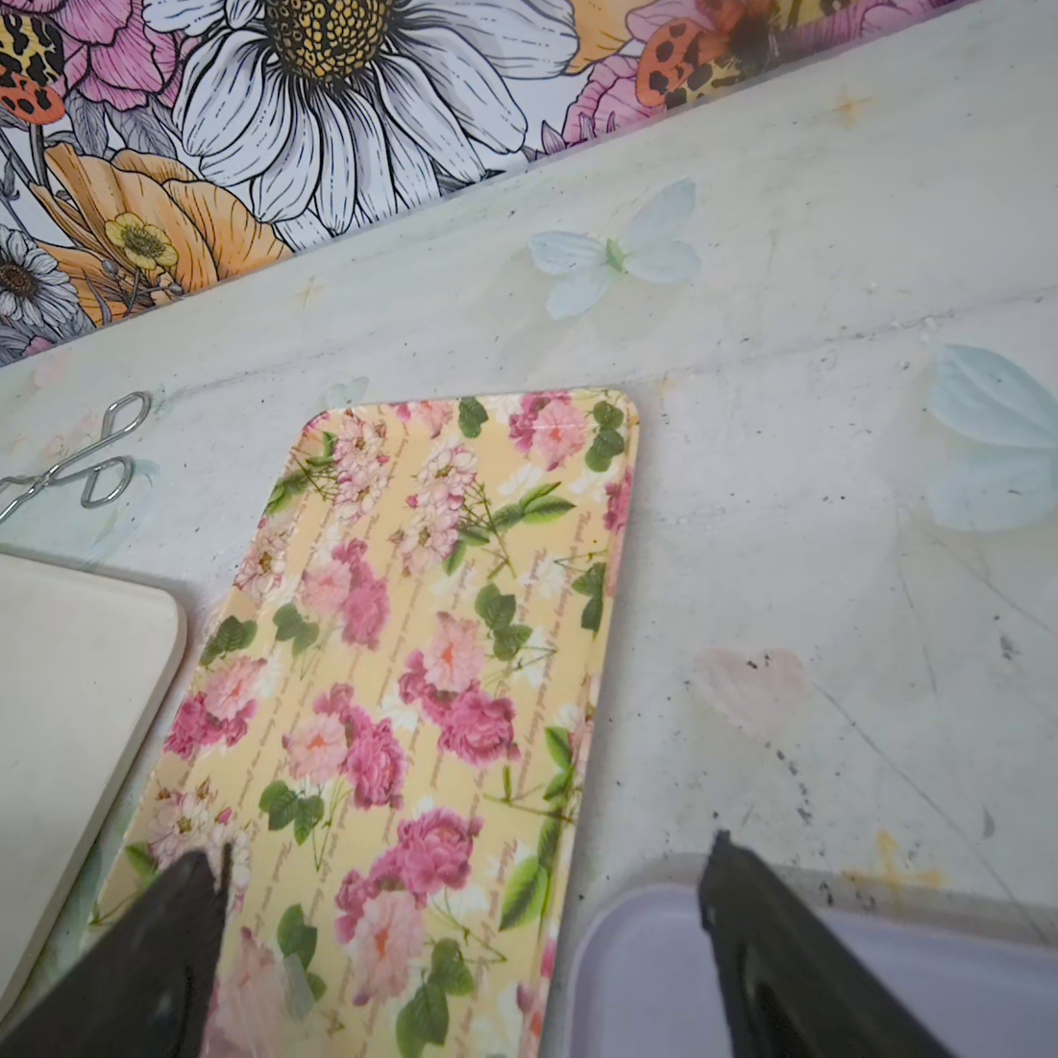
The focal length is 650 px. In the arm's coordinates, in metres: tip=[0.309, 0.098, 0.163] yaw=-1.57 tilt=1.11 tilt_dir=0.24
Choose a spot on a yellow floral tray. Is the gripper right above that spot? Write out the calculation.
Yellow floral tray: pixel (377, 743)
Going straight down, the gripper lands at: (667, 932)
Error right in the image ~ -0.116 m
Error up in the image ~ 0.068 m
Image right, in the arm's axes = (cos(yaw), sin(yaw)) = (cos(-1.57), sin(-1.57)) = (0.001, -1.000)
Image up, in the arm's axes = (-sin(yaw), cos(yaw)) = (1.000, 0.001)
Move = error right * image right + error up * image up = -0.116 * (0.001, -1.000) + 0.068 * (1.000, 0.001) = (0.068, 0.116) m
Target = tip + move = (0.309, 0.098) + (0.068, 0.116) = (0.377, 0.214) m
Distance to move = sqrt(0.068**2 + 0.116**2) = 0.134 m
Lined up (within 0.02 m)? 0.134 >= 0.02, so no
